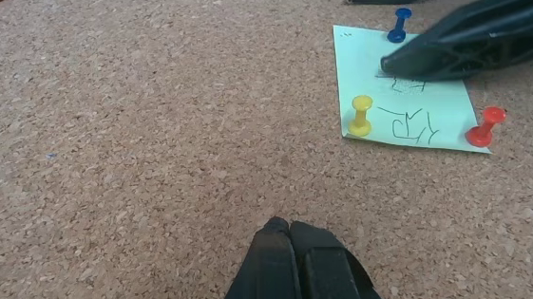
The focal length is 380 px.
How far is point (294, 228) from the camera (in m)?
0.10
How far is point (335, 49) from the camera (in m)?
0.16
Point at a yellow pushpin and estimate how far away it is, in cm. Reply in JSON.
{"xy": [361, 116], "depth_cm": 12.6}
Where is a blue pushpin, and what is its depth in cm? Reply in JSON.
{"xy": [398, 25], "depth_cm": 16.1}
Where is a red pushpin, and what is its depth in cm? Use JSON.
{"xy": [487, 127], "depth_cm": 12.5}
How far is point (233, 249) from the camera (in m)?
0.10
